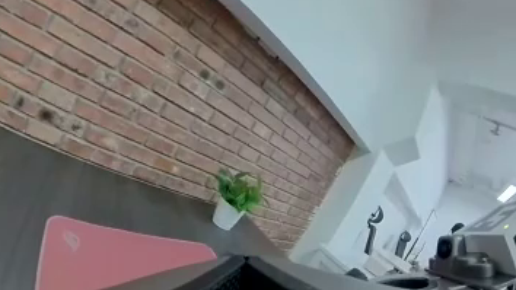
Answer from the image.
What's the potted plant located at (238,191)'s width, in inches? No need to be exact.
6 in
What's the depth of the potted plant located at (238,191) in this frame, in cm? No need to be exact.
77 cm
